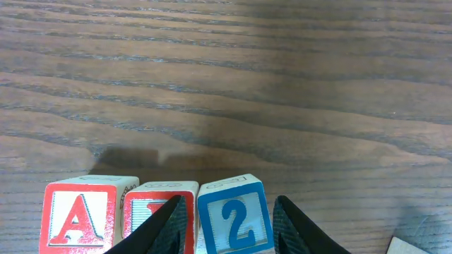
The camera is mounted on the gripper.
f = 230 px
the block near column 78, row 216 offset from fingertips: left: 6.0 centimetres, down: 0.2 centimetres, back: 0.3 centimetres
